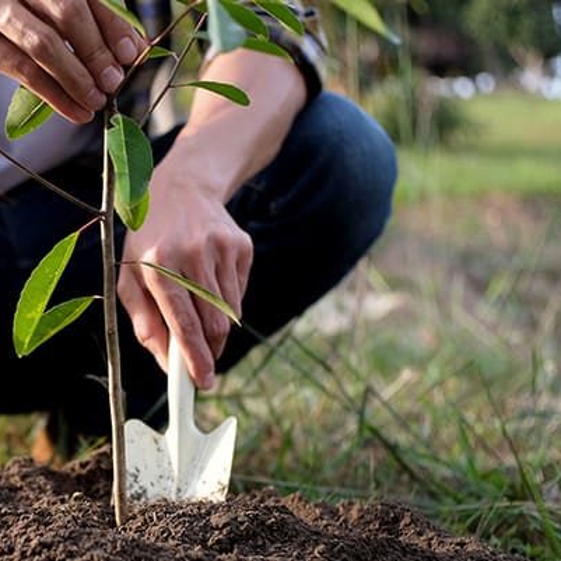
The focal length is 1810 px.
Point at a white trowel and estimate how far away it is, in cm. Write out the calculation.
Pixel: (179, 448)
Endpoints: (178, 342), (178, 500)
Apparent size = 500 − 342 = 158 px
Real size ≈ 11.5 cm
Distance = focal length × real size ÷ apparent size = 1810 × 11.5 ÷ 158 = 131.7 cm
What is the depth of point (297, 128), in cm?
154.4
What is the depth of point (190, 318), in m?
1.292
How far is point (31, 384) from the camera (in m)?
1.637
